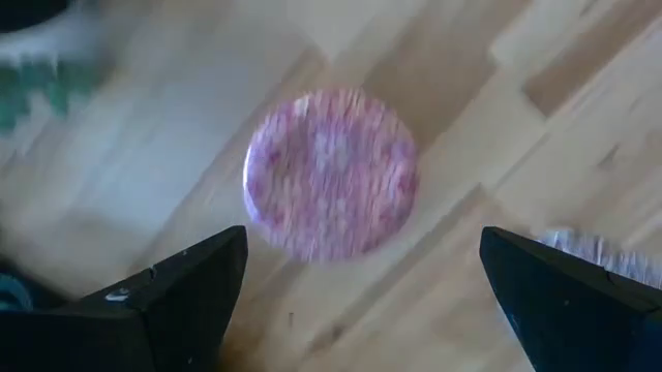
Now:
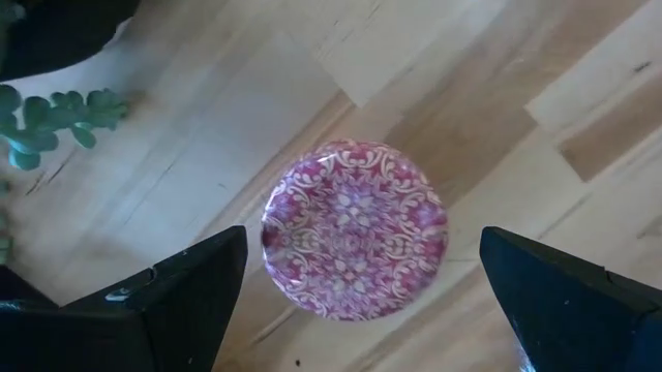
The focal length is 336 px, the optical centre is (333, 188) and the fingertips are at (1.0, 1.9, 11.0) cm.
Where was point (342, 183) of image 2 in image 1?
[318, 123]
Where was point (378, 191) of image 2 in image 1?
[352, 129]
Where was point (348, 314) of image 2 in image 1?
[333, 253]
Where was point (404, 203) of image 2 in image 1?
[377, 139]
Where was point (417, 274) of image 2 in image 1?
[395, 207]
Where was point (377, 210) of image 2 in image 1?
[353, 147]
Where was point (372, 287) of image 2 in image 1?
[354, 224]
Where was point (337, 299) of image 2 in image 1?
[322, 238]
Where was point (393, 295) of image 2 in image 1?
[373, 229]
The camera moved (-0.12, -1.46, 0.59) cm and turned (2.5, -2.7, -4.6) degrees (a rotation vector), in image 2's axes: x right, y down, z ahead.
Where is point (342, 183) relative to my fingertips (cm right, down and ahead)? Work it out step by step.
Same point in image 1: (318, 123)
Lens distortion: small
Without the rotation = (318, 123) rotated by (-2.5, 2.7, 4.6) degrees = (339, 138)
Parallax in y = 138 - 183 = -45 px
Pixels from centre = 138 - 188 = -50 px
Depth = (focal length * move down - pixels from centre * move ahead) / parallax = (336 * (-1.46) - (-50) * 0.59) / (-45) = (-490.56 - (-29.5)) / (-45) = -461.06 / (-45) = 10.2 cm
Right of the camera = (x - centre x) * depth / focal length = (342 - 333) * 10.2 / 336 = 0.3 cm
Down from the camera = (y - centre y) * depth / focal length = (183 - 188) * 10.2 / 336 = -0.2 cm
From the fingertips = (right, down, depth) - fingertips = (0.3, -0.2, 10.2) - (1.0, 1.9, 11.0) = (-0.7, -2.1, -0.8) cm
Between the fingers? no
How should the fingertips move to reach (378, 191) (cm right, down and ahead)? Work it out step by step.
Same point in image 1: (352, 129)
Lens distortion: small
Without the rotation = (352, 129) rotated by (-2.5, 2.7, 4.6) degrees = (372, 146)
Parallax in y = 146 - 191 = -45 px
Pixels from centre = 146 - 188 = -42 px
Depth = (focal length * move down - pixels from centre * move ahead) / parallax = (336 * (-1.46) - (-42) * 0.59) / (-45) = (-490.56 - (-24.78)) / (-45) = -465.78 / (-45) = 10.4 cm
Right of the camera = (x - centre x) * depth / focal length = (378 - 333) * 10.4 / 336 = 1.4 cm
Down from the camera = (y - centre y) * depth / focal length = (191 - 188) * 10.4 / 336 = 0.1 cm
From the fingertips = (right, down, depth) - fingertips = (1.4, 0.1, 10.4) - (1.0, 1.9, 11.0) = (0.4, -1.8, -0.6) cm
Between the fingers? no
